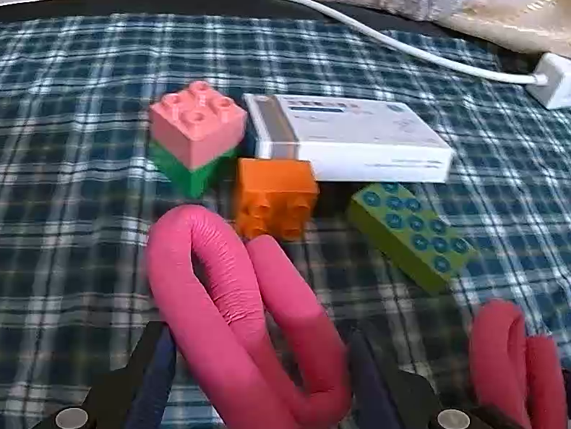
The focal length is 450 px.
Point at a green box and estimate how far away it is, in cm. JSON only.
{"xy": [389, 214], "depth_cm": 20.1}
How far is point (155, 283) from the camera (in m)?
0.12
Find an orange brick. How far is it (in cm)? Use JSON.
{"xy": [277, 192], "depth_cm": 17.9}
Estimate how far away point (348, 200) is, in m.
0.22
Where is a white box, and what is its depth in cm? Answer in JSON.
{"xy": [349, 139], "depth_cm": 20.0}
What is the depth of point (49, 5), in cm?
32.3
